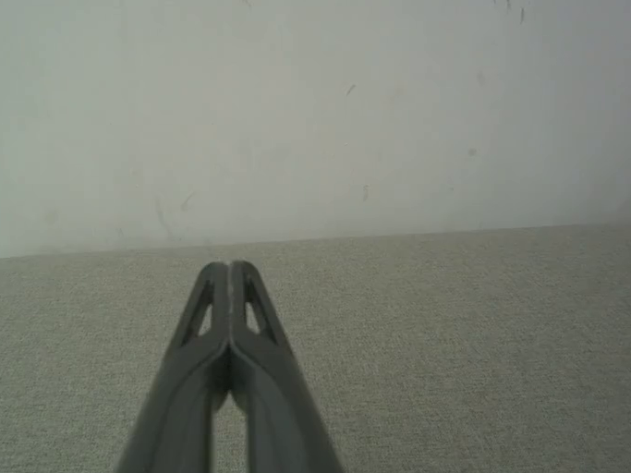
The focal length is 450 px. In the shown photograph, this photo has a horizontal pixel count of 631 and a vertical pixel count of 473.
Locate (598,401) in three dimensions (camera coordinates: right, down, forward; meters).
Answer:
(0.154, 0.091, 0.278)

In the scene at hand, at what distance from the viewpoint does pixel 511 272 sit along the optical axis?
402mm

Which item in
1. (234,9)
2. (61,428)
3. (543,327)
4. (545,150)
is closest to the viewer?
(61,428)

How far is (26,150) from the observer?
50.0cm

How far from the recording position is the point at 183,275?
39.5 cm

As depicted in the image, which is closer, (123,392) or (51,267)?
(123,392)

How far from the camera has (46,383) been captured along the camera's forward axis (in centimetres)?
27.6

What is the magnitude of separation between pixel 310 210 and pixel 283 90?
16.2 centimetres

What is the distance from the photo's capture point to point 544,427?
10.30 inches

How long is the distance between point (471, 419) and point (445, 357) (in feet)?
0.152

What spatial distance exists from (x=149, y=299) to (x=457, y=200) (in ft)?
1.374

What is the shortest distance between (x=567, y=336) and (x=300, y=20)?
371mm

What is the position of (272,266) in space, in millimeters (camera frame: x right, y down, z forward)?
(-40, 27, 409)

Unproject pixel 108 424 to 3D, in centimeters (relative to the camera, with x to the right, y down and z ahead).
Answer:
(-11.8, 10.8, 25.0)

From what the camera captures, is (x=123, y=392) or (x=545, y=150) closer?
(x=123, y=392)

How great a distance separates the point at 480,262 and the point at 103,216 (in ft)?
1.458

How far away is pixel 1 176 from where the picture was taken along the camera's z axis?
0.513 meters

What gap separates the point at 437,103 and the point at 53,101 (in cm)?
44.3

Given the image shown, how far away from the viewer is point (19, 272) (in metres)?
0.410

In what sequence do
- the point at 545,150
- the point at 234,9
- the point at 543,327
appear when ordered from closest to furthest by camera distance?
the point at 543,327, the point at 234,9, the point at 545,150

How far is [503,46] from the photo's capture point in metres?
0.517

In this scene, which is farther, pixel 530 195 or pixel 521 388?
pixel 530 195

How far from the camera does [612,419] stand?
0.880 feet
